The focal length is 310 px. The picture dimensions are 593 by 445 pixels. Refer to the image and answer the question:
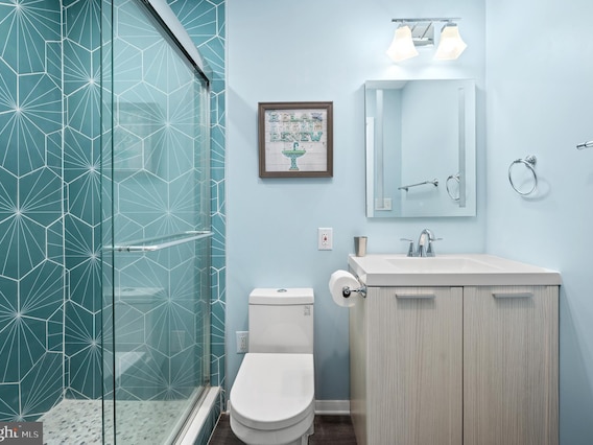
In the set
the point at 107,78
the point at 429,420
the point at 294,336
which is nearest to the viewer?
the point at 107,78

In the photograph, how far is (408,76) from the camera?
70.2 inches

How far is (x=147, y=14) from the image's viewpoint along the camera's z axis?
113 centimetres

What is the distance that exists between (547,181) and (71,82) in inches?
97.7

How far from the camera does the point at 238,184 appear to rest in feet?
5.97

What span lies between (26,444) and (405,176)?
88.8 inches

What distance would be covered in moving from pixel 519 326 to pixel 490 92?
129 centimetres

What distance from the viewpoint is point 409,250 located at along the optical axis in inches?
67.9

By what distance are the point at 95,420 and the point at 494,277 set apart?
211 centimetres

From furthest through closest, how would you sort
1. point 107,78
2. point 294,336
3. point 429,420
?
point 294,336
point 429,420
point 107,78

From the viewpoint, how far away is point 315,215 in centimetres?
181

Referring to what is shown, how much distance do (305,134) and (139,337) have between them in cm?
129

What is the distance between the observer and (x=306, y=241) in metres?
1.81

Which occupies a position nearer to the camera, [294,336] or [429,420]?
[429,420]

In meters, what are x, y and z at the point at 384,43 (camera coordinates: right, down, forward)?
(0.51, -1.03, 1.78)

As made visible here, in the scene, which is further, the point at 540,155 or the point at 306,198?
the point at 306,198

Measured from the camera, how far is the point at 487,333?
47.1 inches

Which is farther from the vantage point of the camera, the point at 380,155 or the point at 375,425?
the point at 380,155

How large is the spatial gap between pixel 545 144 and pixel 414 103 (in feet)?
2.27

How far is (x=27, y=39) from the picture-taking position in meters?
1.63

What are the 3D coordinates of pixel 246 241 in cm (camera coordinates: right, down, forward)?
(-29, 11, 182)

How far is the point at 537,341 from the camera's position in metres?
1.19

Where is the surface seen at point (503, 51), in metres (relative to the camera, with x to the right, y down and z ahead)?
(1.09, -0.90, 1.60)
